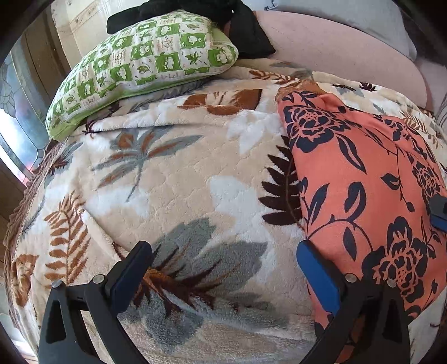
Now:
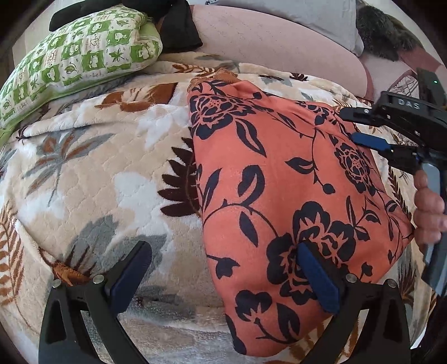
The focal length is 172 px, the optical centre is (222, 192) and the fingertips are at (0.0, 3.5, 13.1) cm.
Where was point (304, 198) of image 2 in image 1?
[395, 213]
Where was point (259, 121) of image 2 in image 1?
[355, 137]
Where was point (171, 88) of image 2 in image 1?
[257, 94]
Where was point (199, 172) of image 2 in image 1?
[303, 184]
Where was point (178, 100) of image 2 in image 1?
[265, 107]
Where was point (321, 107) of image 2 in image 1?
[395, 121]
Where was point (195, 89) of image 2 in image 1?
[286, 99]
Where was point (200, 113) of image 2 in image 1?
[297, 124]
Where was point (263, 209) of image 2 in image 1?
[364, 225]
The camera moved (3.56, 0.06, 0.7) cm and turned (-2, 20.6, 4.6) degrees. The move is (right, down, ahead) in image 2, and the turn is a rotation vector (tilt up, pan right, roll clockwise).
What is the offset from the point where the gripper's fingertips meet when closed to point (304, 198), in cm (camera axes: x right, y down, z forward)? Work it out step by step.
Same point in image 1: (395, 213)
Lens distortion: too large to triangulate
Estimated depth ≈ 11.1 cm
Right of the camera ≈ 5.7 cm
Down from the camera ≈ 0.4 cm
Offset = (right, down, depth) - fingertips = (5.7, 0.4, 11.1) - (0.0, 3.5, 13.1) = (5.7, -3.1, -2.0) cm
If I closed now, would that point be between the fingertips? no
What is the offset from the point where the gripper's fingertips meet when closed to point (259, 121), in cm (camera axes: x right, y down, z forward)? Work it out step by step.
Same point in image 1: (355, 137)
Lens distortion: too large to triangulate
Estimated depth ≈ 13.0 cm
Right of the camera ≈ 3.0 cm
Down from the camera ≈ -5.8 cm
Offset = (right, down, depth) - fingertips = (3.0, -5.8, 13.0) - (0.0, 3.5, 13.1) = (3.0, -9.3, -0.1) cm
If I closed now, would that point be between the fingertips? no
